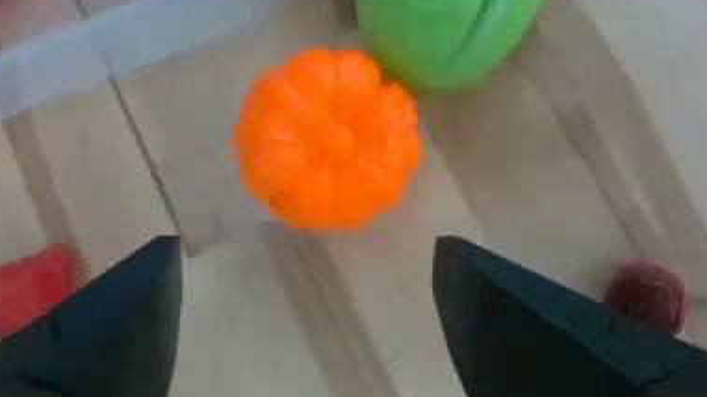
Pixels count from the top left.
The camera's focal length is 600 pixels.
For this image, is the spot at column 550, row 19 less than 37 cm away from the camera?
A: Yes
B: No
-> A
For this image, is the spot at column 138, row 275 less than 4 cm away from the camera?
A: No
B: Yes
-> A
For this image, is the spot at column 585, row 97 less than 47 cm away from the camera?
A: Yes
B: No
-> A
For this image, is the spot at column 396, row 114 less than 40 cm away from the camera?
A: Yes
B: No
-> A
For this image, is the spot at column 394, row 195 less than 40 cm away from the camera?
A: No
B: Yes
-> B
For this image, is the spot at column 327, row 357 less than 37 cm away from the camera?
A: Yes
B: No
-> A
